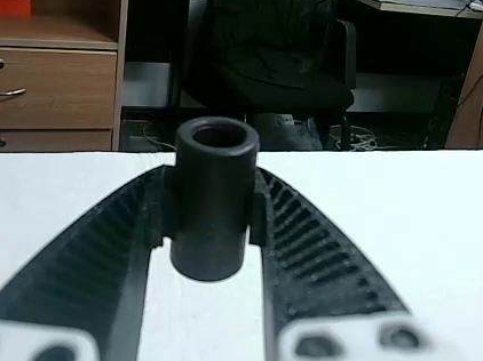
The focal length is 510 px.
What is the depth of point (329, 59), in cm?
180.5
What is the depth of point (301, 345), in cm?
7.5
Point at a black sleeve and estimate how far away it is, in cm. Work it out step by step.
Pixel: (215, 197)
Endpoints: (211, 282), (218, 117)
Size in the image = √((218 - 211)² + (282 - 117)²) = 165 px
Actual size ≈ 4.2 cm
Distance from the camera = focal length × actual size / size in the image = 510 × 4.2 / 165 = 13.0 cm
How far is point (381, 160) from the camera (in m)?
0.484
